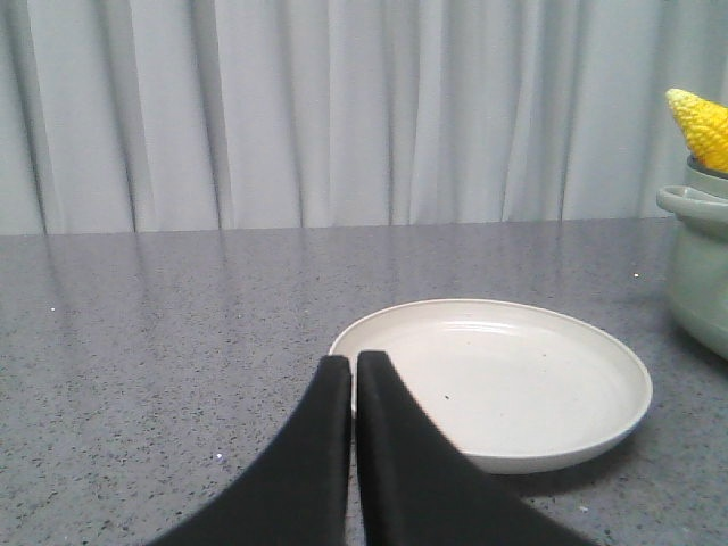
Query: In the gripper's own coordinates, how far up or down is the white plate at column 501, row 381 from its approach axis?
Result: down: 14.9 cm
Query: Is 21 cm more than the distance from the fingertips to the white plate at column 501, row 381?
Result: no
